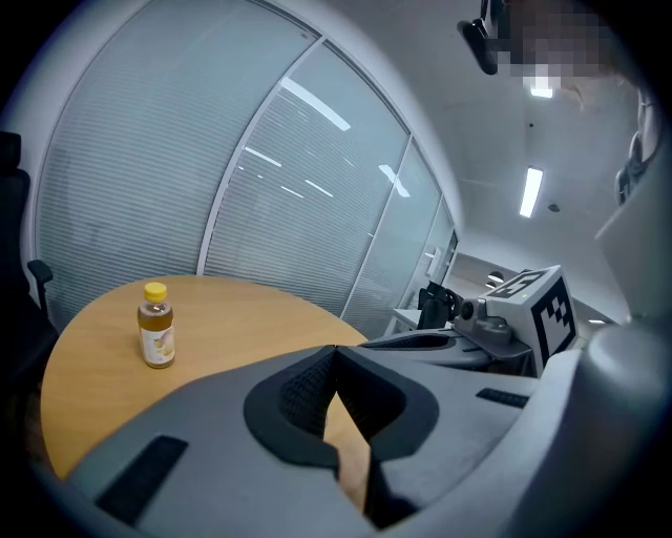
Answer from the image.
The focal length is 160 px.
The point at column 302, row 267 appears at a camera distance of 99.4 centimetres.
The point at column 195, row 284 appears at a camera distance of 53.8 centimetres.
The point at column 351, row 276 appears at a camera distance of 128.6 centimetres.
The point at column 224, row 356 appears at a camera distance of 31.2 centimetres.
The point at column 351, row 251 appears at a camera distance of 118.7 centimetres.
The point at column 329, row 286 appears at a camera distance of 117.9 centimetres.
